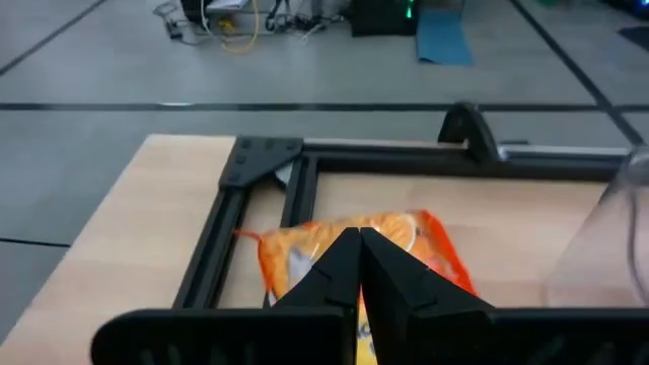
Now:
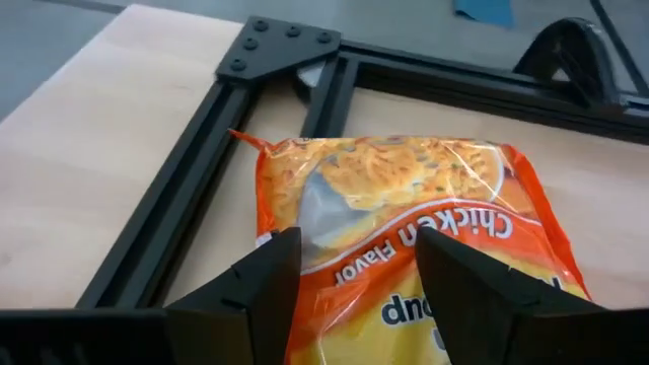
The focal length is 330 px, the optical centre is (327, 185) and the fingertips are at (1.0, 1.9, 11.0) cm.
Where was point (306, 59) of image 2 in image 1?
[280, 163]
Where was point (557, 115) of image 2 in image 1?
[463, 172]
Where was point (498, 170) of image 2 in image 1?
[411, 232]
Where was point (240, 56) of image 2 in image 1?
[234, 169]
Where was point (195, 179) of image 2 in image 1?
[214, 264]
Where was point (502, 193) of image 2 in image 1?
[413, 249]
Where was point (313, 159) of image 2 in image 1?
[292, 240]
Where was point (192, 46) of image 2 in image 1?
[198, 161]
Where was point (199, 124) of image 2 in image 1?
[212, 223]
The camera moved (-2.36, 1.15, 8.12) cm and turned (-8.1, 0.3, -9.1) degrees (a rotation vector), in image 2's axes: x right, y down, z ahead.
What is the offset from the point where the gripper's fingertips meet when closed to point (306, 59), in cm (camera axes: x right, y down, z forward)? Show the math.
Same point in image 1: (280, 163)
Lens distortion: small
Without the rotation = (280, 163) rotated by (8.1, -0.3, 9.1) degrees = (285, 108)
Parallax in y = 108 − 59 = 49 px
Pixels from centre = 108 − 185 = -77 px
Depth = (focal length × move down − pixels from centre × move ahead) ÷ parallax = (330 × 1.15 − (-77) × 8.12) ÷ 49 = (379.5 − (-625.24)) ÷ 49 = 1004.74 ÷ 49 = 20.5 cm
Right of the camera = (x − centre x) × depth ÷ focal length = (306 − 327) × 20.5 ÷ 330 = -1.3 cm
Down from the camera = (y − centre y) × depth ÷ focal length = (59 − 185) × 20.5 ÷ 330 = -7.8 cm
From the fingertips = (right, down, depth) − fingertips = (-1.3, -7.8, 20.5) − (1.0, 1.9, 11.0) = (-2.3, -9.7, 9.5) cm
Is that point where the fingertips would close? no
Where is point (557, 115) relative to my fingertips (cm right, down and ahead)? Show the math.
Same point in image 1: (463, 172)
Lens distortion: small
Without the rotation = (463, 172) rotated by (8.1, -0.3, 9.1) degrees = (467, 147)
Parallax in x = 467 − 557 = -90 px
Pixels from centre = 467 − 327 = 140 px
Depth = (focal length × move right − pixels from centre × move ahead) ÷ parallax = (330 × (-2.36) − 140 × 8.12) ÷ (-90) = (-778.8 − 1136.8) ÷ (-90) = -1915.6 ÷ (-90) = 21.3 cm
Right of the camera ≈ 15.1 cm
Down from the camera ≈ -4.6 cm
From the fingertips = (right, down, depth) − fingertips = (15.1, -4.6, 21.3) − (1.0, 1.9, 11.0) = (14.1, -6.5, 10.3) cm
Is that point where the fingertips would close? no
